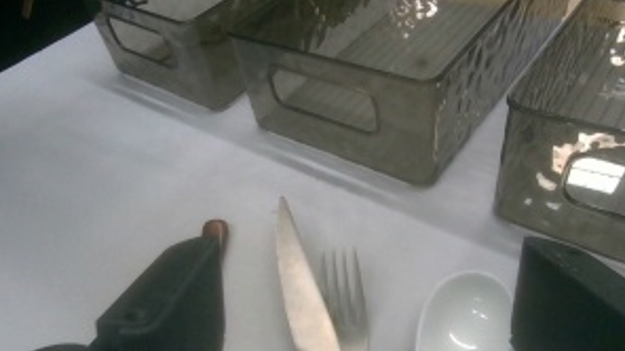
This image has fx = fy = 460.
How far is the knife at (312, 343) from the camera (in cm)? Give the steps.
Real size ≈ 1.8 cm
Edges: (299, 348), (334, 335)
Apparent size = √((334 − 299)² + (348 − 335)²) = 37 px
Depth = focal length × real size ÷ apparent size = 460 × 1.8 ÷ 37 = 22.4 cm
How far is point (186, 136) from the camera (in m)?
0.361
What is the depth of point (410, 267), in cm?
25.2
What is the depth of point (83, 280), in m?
0.279
